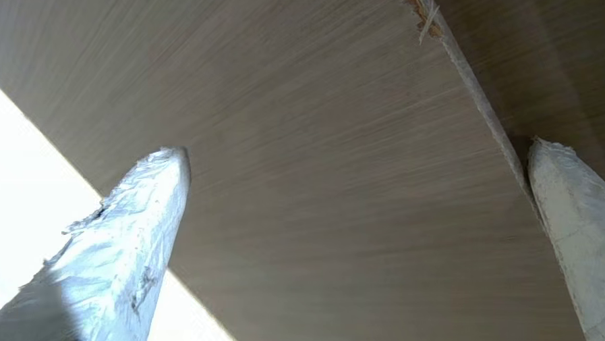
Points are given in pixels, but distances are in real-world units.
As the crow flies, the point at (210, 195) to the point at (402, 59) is 12 centimeters.
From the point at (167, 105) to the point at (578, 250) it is 16 centimeters.
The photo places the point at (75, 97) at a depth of 21 centimeters.
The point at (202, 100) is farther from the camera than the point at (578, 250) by 8 centimeters.
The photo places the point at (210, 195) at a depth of 21 centimeters.
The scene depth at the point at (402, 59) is 13 centimeters.
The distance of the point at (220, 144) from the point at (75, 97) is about 8 centimeters.
